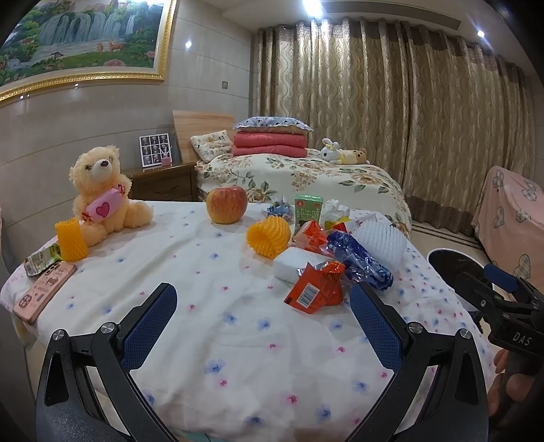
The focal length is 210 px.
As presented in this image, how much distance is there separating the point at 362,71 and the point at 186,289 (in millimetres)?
2404

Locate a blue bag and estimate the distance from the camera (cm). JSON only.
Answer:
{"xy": [357, 260], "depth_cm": 23.0}

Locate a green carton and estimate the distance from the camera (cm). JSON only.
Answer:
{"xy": [308, 211], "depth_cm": 35.6}

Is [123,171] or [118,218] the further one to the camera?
[123,171]

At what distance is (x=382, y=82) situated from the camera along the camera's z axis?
1.505m

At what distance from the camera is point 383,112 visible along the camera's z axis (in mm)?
1625

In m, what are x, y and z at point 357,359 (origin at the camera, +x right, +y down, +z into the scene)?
(0.093, 0.132, 0.156)

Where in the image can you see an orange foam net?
(269, 235)

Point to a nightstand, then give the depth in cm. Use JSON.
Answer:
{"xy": [163, 184], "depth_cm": 125.8}

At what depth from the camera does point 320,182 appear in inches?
42.83

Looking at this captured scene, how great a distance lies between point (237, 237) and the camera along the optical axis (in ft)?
1.297

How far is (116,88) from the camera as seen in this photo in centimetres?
102.2

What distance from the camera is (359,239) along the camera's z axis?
0.260m

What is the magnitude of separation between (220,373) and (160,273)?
0.182 meters

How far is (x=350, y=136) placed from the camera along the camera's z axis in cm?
189.8

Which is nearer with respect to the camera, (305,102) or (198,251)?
(198,251)

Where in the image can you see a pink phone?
[44,292]

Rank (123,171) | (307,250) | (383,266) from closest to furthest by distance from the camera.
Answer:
(383,266)
(307,250)
(123,171)

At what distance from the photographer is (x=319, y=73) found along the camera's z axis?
1.792 m

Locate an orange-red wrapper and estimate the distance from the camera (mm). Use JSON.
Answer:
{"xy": [315, 291], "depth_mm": 209}

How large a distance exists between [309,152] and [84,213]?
5.928 feet

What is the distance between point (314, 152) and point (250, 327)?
1.806 meters

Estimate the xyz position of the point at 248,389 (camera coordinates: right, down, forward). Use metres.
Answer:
(-0.011, 0.141, 0.137)
